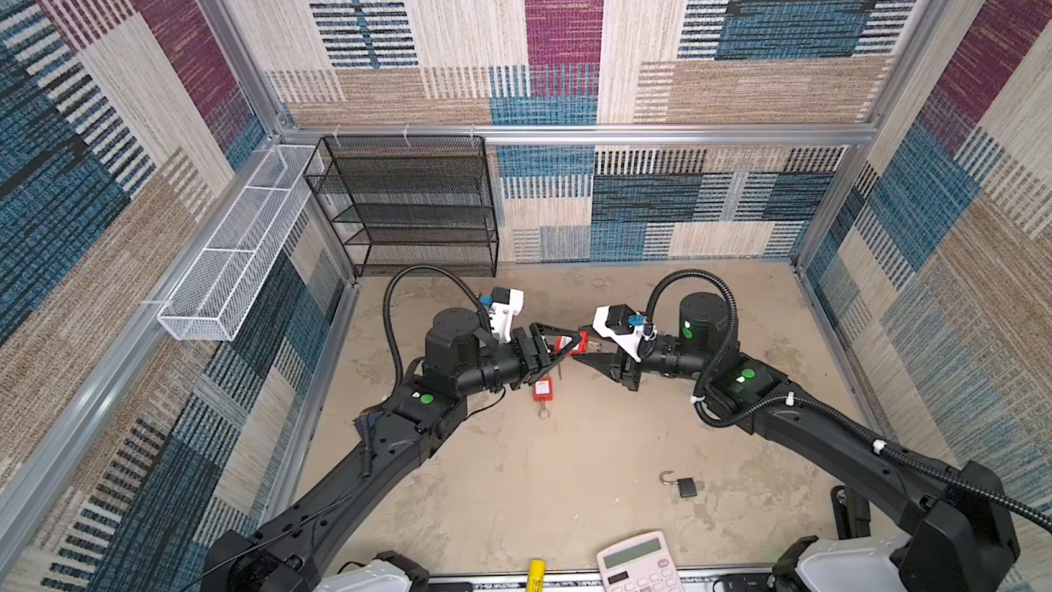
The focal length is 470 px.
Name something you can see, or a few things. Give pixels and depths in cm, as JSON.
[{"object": "white wire mesh basket", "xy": [215, 297], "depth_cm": 71.8}, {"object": "black mesh shelf rack", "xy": [382, 194], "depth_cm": 110.5}, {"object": "small black padlock", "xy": [686, 485], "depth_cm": 85.8}]
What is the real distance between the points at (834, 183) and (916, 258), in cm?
28.0
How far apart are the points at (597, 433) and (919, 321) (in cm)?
64.1
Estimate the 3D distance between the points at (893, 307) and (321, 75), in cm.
120.0
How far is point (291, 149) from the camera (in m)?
0.958
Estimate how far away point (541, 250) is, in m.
1.247
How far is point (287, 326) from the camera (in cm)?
98.4
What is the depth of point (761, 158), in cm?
106.6
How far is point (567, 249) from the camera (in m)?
1.247
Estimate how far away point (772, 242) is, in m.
1.253
